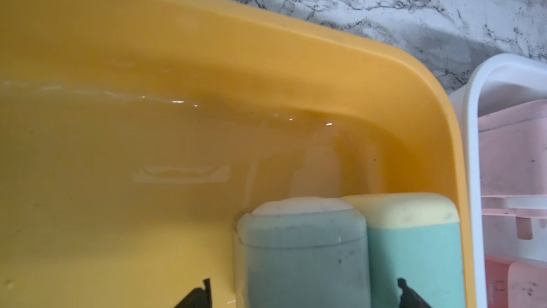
Query: Along the gripper's pointing direction, would the yellow plastic bin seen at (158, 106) lie beyond a 66 mm advance?
Result: Yes
Query: Could you tell me the side and height adjustment to line the gripper up with the yellow plastic bin? In millimetres, please. Leave out the unit. Positive means right and down.
Result: [-90, -55]
